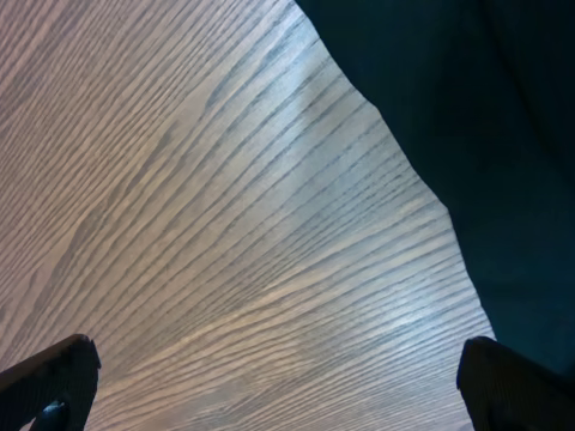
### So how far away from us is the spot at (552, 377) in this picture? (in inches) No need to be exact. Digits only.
3

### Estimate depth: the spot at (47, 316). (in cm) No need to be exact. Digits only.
34

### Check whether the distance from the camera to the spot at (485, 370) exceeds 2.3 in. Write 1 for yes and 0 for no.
1

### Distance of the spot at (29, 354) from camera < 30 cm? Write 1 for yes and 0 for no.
0

